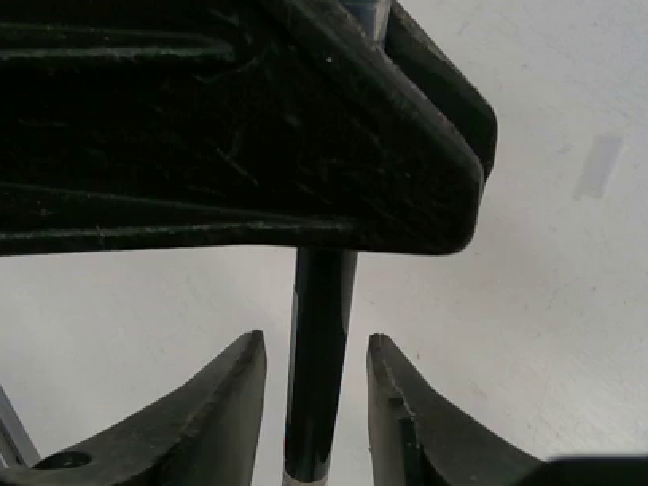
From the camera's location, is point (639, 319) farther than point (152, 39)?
Yes

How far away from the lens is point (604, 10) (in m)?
0.406

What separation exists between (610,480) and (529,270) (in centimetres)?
32.1

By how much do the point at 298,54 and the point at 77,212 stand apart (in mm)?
36

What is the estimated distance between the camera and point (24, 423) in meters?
0.377

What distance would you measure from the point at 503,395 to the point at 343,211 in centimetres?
26.3

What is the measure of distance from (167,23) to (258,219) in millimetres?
25

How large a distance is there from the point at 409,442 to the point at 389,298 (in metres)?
0.271

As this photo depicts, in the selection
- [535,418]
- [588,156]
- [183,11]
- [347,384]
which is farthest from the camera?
[588,156]

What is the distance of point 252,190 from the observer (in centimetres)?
8.0

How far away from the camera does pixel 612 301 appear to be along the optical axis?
31.9 centimetres

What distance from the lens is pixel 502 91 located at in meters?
0.398

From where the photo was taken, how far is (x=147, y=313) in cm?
39.1

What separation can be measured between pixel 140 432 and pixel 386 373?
4.6cm

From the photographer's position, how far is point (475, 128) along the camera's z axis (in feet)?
0.292

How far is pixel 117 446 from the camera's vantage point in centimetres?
8.1

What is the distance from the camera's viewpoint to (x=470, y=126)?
89mm

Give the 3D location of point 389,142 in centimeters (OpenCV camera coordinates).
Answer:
(0.8, -1.2, 7.4)

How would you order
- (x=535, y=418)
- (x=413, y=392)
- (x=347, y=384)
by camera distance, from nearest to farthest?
(x=413, y=392) < (x=535, y=418) < (x=347, y=384)

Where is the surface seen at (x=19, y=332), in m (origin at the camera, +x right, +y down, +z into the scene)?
(-0.199, 0.059, 0.409)

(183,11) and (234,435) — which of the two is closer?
(183,11)

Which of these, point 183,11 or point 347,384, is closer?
point 183,11

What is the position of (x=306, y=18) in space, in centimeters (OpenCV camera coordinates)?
(-0.2, -2.4, 6.8)
